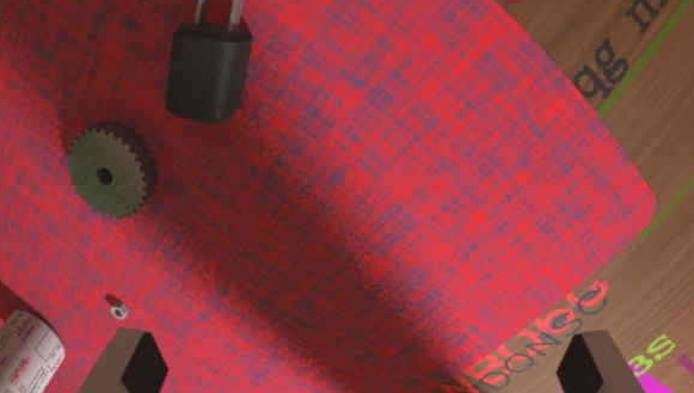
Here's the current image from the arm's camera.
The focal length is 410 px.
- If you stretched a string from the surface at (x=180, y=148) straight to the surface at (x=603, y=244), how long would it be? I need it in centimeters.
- 20 centimeters.
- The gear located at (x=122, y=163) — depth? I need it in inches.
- 6 inches.
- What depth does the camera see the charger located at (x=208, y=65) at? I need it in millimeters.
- 124 millimeters.
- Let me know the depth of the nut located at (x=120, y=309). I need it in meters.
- 0.21 meters.
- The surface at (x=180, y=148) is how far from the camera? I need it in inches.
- 7 inches.
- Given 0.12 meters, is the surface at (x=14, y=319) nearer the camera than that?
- No.
